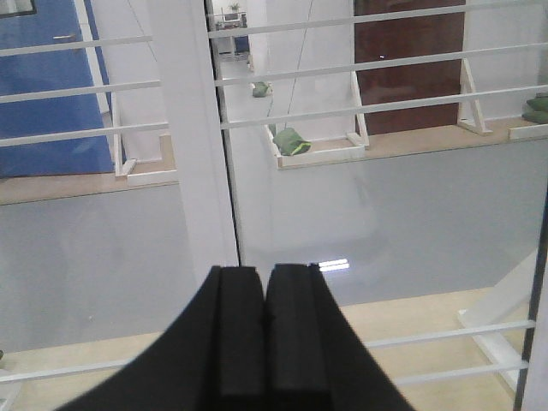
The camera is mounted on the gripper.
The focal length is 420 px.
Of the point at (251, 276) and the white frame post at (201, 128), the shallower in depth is the point at (251, 276).
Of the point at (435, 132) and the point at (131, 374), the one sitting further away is the point at (435, 132).
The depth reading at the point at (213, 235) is 27.7 in.
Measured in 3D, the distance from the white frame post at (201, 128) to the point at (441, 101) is 15.0 in.
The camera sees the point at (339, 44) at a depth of 25.0 in.
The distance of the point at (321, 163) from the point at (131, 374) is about 25.4 in.
